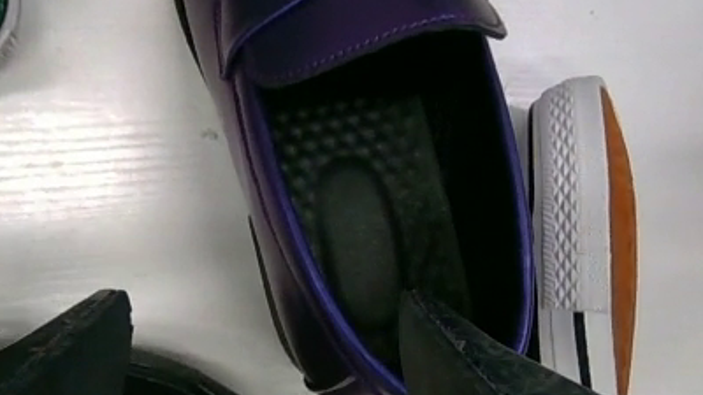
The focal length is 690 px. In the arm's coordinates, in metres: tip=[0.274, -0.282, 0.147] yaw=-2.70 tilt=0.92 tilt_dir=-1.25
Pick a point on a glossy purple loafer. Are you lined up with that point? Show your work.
Glossy purple loafer: at (338, 18)
Going straight down, the gripper lands at: (221, 278)
Gap right in the picture ≈ 0.029 m
Gap up in the picture ≈ 0.080 m
Picture right, in the arm's axes = (cos(yaw), sin(yaw)) = (cos(-2.70), sin(-2.70)) = (-0.904, -0.427)
Picture up, in the arm's axes = (-sin(yaw), cos(yaw)) = (0.427, -0.904)
Move = gap right × picture right + gap up × picture up = 0.029 × (-0.904, -0.427) + 0.080 × (0.427, -0.904) = (0.008, -0.085) m
New position = tip + move = (0.274, -0.282) + (0.008, -0.085) = (0.282, -0.367) m
Distance to move = √(0.008² + (-0.085)²) = 0.085 m
Lined up (within 0.02 m)? 0.085 ≥ 0.02, so no
